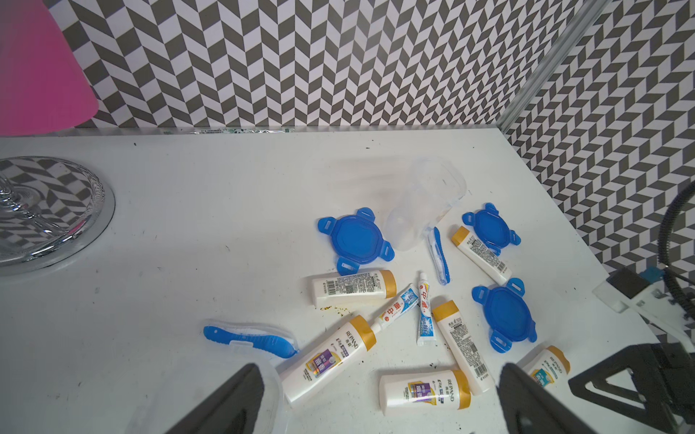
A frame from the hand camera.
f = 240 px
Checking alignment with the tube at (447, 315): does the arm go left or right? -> Right.
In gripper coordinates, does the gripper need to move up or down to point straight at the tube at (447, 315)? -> Down.
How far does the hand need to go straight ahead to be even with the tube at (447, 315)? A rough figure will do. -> 21 cm.
